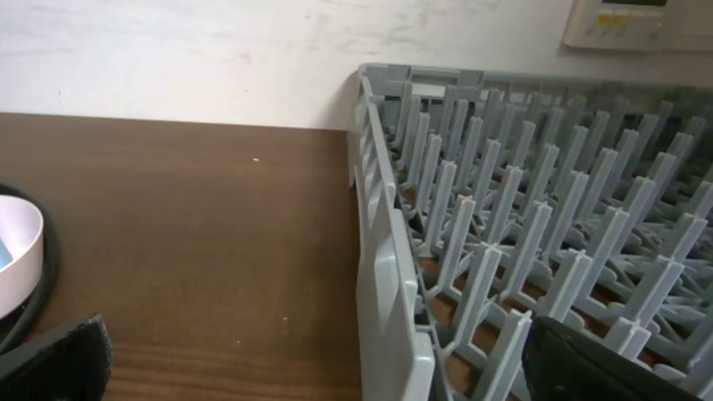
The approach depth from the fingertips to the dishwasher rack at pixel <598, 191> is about 29.2 cm.
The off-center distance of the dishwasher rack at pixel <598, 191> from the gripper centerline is 27.0 cm to the right.
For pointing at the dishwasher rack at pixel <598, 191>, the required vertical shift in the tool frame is down.
